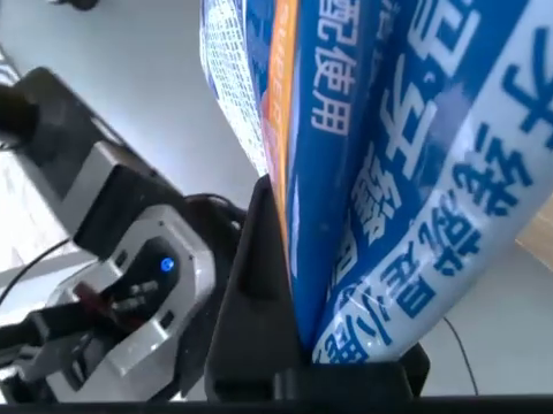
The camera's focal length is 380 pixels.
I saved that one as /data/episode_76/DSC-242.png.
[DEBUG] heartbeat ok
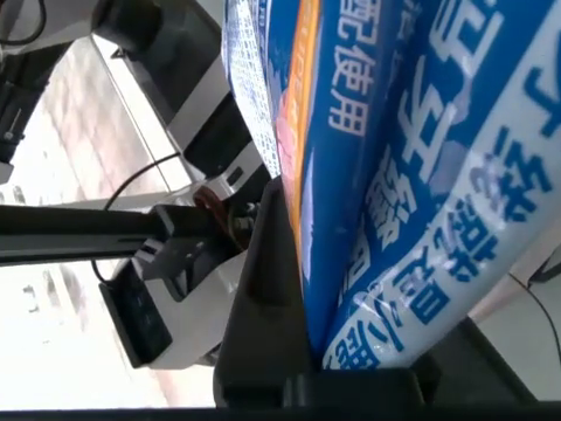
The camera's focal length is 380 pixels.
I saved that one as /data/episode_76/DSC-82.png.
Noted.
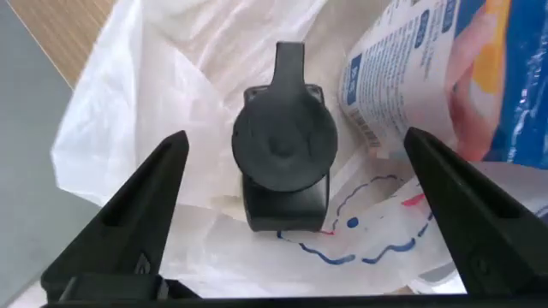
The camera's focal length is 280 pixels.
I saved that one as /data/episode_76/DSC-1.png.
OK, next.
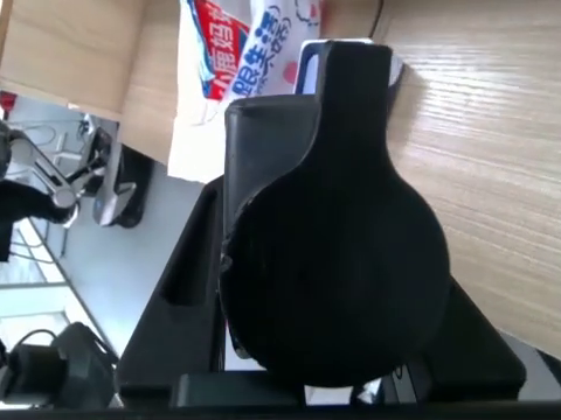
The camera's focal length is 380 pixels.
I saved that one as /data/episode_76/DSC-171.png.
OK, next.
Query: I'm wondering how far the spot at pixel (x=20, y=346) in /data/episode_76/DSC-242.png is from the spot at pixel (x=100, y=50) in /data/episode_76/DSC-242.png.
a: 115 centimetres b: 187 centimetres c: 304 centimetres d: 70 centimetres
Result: b
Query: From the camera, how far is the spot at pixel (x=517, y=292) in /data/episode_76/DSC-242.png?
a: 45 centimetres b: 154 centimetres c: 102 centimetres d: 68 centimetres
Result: c
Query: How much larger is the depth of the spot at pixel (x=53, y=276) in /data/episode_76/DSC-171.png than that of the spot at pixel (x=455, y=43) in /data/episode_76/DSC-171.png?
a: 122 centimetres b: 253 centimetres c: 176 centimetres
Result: b
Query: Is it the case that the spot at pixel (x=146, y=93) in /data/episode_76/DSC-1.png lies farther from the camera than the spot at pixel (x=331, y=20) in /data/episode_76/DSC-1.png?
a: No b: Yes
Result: a
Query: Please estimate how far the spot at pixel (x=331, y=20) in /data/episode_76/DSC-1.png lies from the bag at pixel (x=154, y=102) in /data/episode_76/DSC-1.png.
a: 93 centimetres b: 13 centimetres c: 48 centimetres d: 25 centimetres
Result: b
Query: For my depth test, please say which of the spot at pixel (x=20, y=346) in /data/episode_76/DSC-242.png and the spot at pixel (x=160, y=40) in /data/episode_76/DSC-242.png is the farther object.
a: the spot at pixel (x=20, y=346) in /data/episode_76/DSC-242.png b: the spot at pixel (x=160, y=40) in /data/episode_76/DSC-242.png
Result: b
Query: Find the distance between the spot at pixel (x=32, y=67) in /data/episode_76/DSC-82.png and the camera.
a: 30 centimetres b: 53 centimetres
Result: b
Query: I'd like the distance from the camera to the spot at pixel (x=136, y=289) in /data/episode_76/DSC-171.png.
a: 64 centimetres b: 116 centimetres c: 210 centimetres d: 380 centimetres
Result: c
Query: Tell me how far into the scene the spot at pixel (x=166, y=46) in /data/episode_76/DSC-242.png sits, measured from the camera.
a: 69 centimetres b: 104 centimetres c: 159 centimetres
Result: c
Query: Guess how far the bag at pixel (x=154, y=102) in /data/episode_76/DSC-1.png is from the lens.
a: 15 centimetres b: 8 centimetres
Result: a
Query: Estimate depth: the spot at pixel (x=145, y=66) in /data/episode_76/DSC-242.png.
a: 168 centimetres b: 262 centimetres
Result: a
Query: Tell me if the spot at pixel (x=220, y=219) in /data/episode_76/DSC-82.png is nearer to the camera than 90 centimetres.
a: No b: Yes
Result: b
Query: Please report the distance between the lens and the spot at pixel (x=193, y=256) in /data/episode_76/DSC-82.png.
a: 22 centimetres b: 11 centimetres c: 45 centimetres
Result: c
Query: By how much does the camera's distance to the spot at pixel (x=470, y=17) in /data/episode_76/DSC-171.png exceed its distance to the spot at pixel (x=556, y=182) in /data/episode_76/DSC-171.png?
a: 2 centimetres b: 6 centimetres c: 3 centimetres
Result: b
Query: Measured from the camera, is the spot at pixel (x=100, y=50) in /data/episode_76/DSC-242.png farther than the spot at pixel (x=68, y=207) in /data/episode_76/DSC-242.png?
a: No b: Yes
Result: b
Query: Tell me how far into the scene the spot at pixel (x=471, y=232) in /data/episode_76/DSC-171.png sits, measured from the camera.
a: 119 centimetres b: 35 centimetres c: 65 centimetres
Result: b
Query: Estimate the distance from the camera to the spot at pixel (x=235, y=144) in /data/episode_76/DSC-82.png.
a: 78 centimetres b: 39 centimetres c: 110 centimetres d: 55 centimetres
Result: d
